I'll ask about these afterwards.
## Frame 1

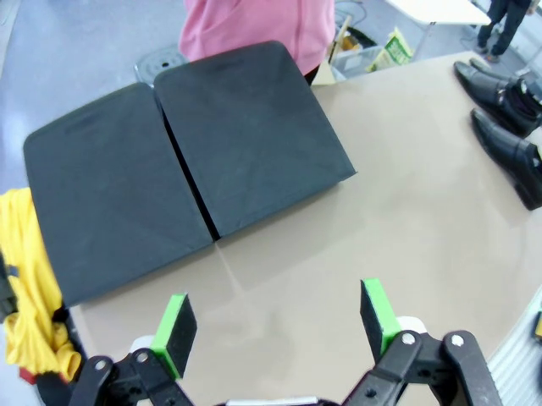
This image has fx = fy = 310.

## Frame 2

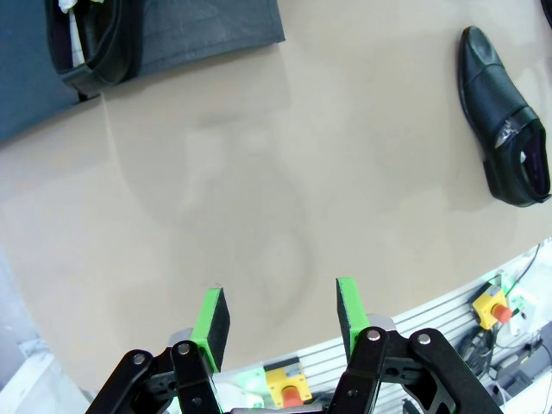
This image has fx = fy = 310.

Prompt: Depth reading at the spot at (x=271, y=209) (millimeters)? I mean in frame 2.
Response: 379

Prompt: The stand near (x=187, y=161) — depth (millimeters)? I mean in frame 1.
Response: 381

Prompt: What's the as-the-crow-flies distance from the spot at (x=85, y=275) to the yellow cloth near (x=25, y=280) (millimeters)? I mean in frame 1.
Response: 448

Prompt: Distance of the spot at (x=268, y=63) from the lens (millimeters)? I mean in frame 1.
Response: 433

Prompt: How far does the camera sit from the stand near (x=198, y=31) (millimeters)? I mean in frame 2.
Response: 267

